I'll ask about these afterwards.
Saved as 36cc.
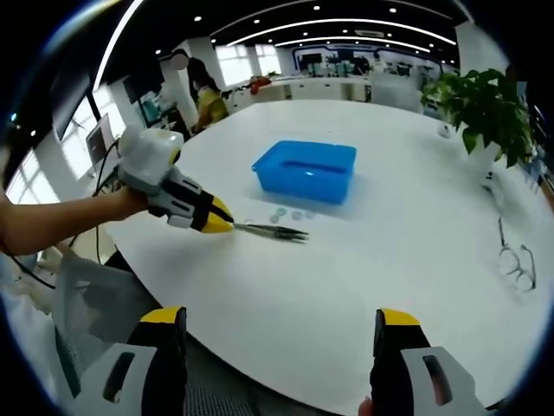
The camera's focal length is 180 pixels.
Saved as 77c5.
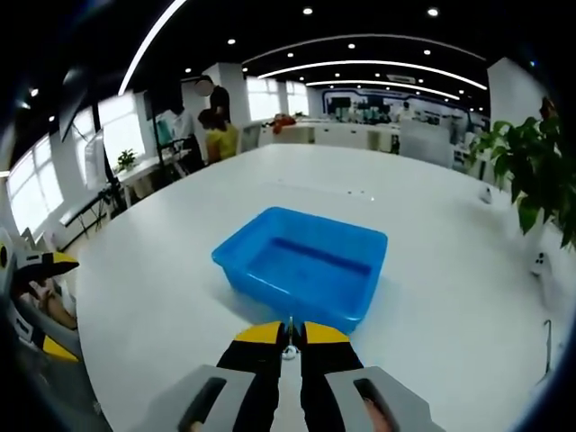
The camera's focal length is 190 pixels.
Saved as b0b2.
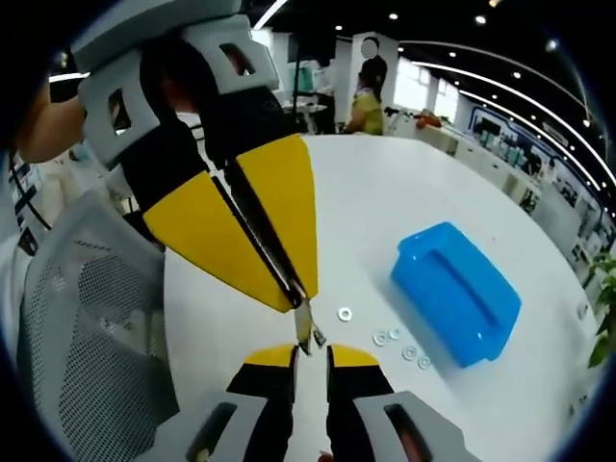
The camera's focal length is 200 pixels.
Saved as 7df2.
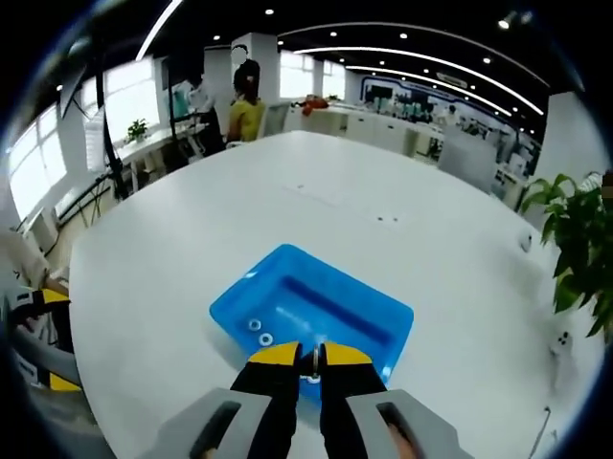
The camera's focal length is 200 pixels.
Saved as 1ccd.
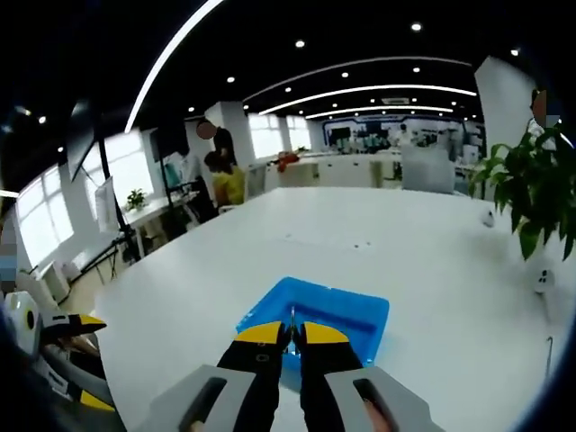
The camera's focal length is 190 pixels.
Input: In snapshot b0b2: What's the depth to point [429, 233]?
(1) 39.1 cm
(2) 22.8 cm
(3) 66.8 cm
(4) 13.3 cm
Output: 2
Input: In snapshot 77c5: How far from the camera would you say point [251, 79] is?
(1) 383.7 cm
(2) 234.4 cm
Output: 1
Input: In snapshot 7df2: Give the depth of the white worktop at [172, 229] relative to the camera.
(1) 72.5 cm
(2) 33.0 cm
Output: 2
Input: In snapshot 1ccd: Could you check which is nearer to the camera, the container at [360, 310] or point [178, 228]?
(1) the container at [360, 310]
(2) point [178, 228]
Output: 1
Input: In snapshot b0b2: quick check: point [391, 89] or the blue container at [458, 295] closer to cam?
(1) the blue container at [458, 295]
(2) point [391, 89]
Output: 1
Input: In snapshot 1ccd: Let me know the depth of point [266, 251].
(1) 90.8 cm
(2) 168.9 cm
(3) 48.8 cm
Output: 3
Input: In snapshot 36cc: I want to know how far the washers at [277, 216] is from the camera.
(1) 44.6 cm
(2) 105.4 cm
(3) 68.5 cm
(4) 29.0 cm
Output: 4
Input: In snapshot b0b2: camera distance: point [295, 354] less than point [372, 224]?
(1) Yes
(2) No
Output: 1
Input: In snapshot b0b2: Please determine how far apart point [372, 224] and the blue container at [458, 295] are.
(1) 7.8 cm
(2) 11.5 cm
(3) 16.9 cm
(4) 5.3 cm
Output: 3
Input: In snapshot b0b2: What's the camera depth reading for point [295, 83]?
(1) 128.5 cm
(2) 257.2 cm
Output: 1
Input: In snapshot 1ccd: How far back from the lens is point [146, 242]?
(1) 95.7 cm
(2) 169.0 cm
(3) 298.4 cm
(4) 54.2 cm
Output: 2
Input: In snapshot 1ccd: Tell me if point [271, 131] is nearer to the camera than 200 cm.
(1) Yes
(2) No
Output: 2
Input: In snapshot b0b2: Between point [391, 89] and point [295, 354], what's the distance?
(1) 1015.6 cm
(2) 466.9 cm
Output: 2
